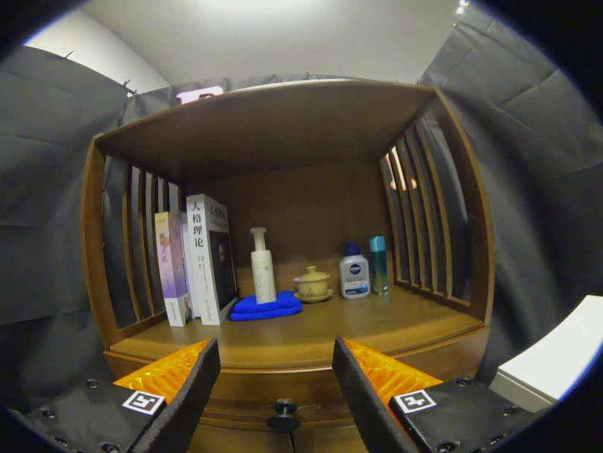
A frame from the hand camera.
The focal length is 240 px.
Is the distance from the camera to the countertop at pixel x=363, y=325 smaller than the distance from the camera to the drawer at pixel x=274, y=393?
no

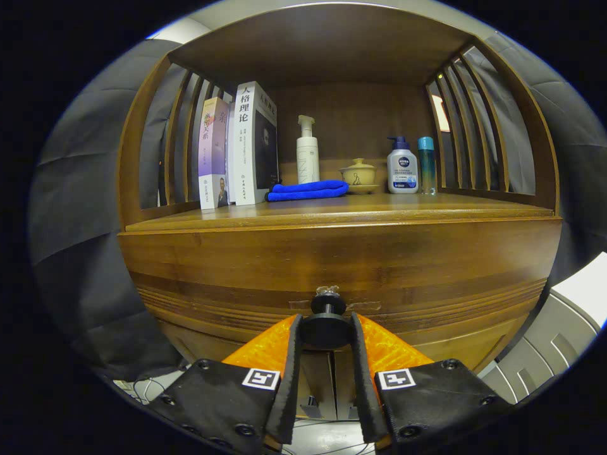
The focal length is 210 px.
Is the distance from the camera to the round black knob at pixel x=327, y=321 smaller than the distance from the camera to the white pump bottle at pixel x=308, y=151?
yes

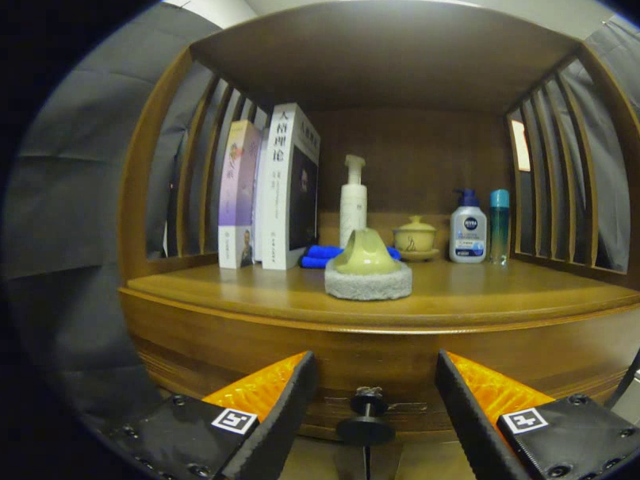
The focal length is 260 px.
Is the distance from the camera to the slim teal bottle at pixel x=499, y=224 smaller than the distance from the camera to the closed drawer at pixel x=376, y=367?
no

